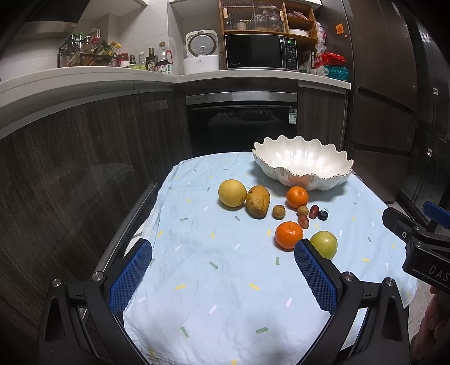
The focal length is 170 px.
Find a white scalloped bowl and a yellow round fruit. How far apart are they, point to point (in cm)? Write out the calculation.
White scalloped bowl: at (311, 165), depth ≈ 48.4 cm
Yellow round fruit: at (232, 190), depth ≈ 32.5 cm
Gap in the image plane ≈ 27.1 cm
Depth gap = 48.4 − 32.5 = 15.9 cm
Total distance = √(gap in the image plane² + depth gap²) = √(27.1² + 15.9²) = 31.4 cm
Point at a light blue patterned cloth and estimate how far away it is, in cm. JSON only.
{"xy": [214, 298], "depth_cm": 18.8}
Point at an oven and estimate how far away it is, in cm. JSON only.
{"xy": [225, 122], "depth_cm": 85.6}
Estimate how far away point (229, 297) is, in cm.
18.9
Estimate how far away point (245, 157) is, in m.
0.565
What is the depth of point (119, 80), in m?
0.306
